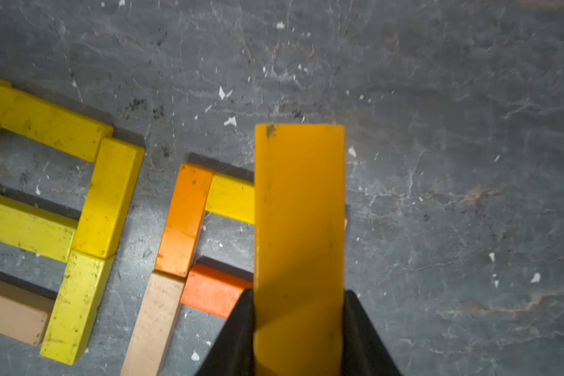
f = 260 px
Give me the range from the camera to the yellow-orange block located at column 120, row 156.
A) 8.4 in B) 13.5 in

A

Can you tell how far the yellow block located at column 300, row 152 is from the camera?
A) 4.5 in B) 3.0 in

B

need width of the orange-yellow block located at column 184, row 220
A) 2.0 in B) 1.1 in

B

How long is it, the yellow-orange block located at column 120, row 156?
A) 1.9 in B) 6.7 in C) 12.5 in D) 3.6 in

D

What is the direct line distance between the orange-yellow block located at column 184, row 220 and the yellow-orange block located at column 120, row 156?
A) 2.8 in B) 5.5 in

A

